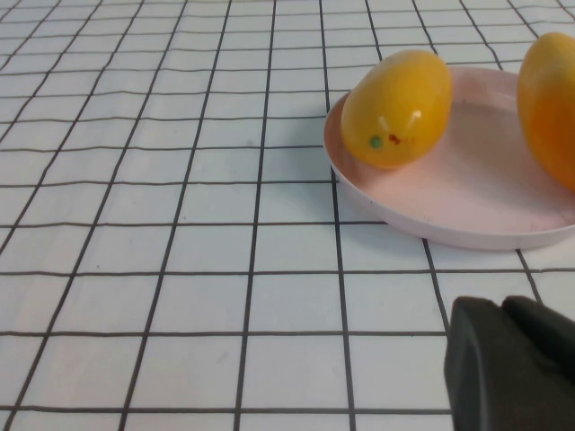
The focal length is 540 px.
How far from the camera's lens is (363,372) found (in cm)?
24.3

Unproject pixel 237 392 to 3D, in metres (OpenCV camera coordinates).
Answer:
(-0.020, 0.075, 0.239)

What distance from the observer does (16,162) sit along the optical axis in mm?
378

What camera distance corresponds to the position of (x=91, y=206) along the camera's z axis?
0.340 m

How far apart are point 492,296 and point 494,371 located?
8.07 inches

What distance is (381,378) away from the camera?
24.0 centimetres

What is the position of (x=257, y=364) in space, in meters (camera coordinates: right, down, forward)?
(-0.012, 0.065, 0.249)

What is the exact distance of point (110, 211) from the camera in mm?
337

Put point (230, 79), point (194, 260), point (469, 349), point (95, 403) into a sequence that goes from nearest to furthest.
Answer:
point (469, 349) → point (95, 403) → point (194, 260) → point (230, 79)

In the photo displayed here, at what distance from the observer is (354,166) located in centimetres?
34.7

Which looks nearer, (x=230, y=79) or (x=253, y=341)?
(x=253, y=341)

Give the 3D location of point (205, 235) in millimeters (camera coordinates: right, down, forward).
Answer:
(-46, 8, 316)

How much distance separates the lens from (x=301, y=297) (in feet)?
0.908

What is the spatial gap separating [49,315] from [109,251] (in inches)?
1.91

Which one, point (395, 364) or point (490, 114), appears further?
point (490, 114)

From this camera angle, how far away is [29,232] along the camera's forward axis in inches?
12.84

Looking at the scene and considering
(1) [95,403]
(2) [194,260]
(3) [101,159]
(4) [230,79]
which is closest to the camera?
(1) [95,403]

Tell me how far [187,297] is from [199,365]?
0.043 metres

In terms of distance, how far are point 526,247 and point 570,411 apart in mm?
238

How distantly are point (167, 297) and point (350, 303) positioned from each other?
0.095 m

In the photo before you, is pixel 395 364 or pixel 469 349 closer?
pixel 469 349

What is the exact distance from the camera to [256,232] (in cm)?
31.5

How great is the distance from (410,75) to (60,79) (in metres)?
0.307
